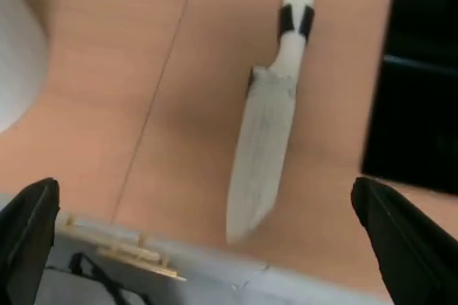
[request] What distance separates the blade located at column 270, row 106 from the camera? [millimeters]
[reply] Maybe 360mm.
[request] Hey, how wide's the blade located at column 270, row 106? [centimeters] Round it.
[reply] About 4cm, judging by the image.
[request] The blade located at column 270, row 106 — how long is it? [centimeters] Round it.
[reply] Maybe 15cm.
